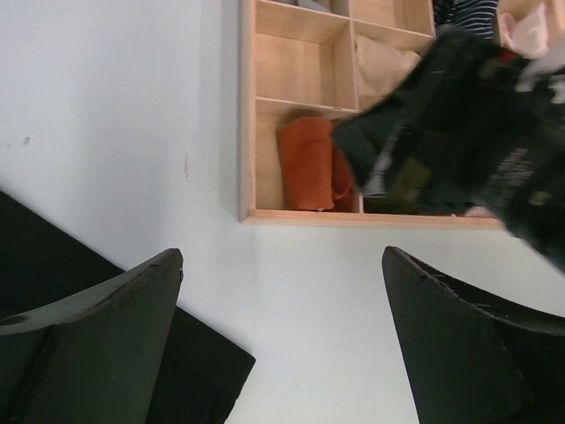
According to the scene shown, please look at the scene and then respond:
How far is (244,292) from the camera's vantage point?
0.340 meters

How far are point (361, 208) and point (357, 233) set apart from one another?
0.057 m

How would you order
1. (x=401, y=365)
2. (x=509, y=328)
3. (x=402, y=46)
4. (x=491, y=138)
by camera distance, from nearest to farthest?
(x=509, y=328), (x=491, y=138), (x=401, y=365), (x=402, y=46)

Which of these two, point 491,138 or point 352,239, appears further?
point 352,239

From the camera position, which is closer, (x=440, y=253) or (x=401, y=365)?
(x=401, y=365)

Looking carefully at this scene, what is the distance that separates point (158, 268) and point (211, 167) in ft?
0.792

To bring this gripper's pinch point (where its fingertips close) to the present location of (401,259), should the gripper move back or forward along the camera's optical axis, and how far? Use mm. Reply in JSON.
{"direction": "back", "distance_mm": 21}

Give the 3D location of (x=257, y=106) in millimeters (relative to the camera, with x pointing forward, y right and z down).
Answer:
(340, -28, -107)

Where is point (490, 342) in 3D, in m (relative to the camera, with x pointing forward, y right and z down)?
(0.072, 0.043, 0.027)

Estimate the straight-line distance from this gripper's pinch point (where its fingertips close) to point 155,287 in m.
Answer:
0.053

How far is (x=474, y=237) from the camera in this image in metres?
0.435

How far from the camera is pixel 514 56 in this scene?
0.555 feet

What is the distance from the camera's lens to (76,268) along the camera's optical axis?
29.6 centimetres

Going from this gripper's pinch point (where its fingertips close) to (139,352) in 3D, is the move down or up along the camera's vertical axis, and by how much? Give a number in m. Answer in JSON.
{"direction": "down", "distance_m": 0.024}

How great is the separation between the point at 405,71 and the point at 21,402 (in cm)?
41.9

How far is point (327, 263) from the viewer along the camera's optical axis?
0.370 m

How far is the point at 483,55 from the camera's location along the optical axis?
165 mm

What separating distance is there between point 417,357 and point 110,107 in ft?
1.119

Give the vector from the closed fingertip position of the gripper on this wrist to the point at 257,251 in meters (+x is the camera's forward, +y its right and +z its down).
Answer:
(0.201, -0.027, 0.019)

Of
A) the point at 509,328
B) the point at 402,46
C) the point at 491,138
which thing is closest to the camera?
the point at 509,328

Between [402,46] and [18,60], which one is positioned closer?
[18,60]

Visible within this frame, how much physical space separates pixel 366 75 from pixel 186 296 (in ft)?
0.979

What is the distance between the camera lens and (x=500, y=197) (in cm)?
17.8

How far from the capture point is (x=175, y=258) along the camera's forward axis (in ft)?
0.456

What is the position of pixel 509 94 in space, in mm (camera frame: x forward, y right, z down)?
(171, 112, -60)

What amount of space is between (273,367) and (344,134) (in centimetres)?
23.1

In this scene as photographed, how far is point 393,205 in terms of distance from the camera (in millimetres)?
372
